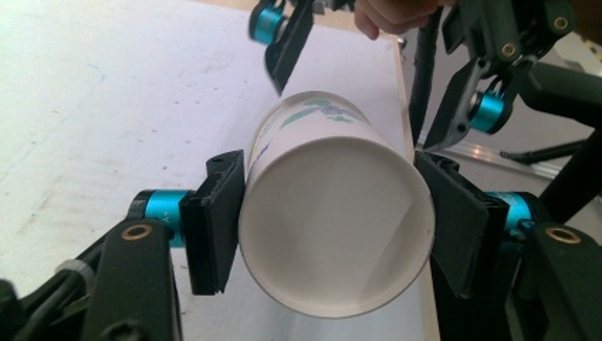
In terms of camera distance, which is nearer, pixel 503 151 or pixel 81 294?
pixel 81 294

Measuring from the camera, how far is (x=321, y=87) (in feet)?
1.126

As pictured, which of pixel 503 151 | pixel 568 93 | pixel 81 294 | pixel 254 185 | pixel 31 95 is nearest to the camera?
pixel 81 294

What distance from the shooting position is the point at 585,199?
1.346ft

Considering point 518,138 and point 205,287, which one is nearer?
point 205,287

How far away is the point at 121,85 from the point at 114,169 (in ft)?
0.361

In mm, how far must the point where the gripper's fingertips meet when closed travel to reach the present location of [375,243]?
31

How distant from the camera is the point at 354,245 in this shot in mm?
88

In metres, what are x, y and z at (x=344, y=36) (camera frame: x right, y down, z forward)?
(0.061, -0.189, 0.433)

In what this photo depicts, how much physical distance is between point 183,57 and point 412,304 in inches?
13.02

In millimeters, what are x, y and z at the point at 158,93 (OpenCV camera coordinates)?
(-140, -76, 301)

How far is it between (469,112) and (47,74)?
368mm

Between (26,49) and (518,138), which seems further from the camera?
(518,138)

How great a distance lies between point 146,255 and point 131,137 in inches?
9.14

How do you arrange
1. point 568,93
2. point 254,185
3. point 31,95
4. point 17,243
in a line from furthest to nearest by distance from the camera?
point 568,93, point 31,95, point 17,243, point 254,185

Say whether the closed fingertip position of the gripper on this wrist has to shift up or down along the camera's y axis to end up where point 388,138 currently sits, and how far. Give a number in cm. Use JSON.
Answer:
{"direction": "up", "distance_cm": 3.9}

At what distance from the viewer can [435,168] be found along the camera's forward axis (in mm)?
94

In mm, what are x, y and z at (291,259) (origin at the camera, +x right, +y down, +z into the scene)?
(-3, 25, 88)

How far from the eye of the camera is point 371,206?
8.6 cm

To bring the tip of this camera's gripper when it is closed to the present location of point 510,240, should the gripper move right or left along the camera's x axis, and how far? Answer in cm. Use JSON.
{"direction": "right", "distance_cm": 4.1}

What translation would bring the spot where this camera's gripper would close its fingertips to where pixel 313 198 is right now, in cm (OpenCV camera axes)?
(-0.6, 0.0, -2.9)

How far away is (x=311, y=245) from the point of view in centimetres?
8.7

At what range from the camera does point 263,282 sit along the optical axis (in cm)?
8.6

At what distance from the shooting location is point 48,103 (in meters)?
0.273

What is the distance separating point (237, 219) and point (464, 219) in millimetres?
63

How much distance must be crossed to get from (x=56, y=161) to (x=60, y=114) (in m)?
0.057

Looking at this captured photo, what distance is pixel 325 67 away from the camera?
37.2cm
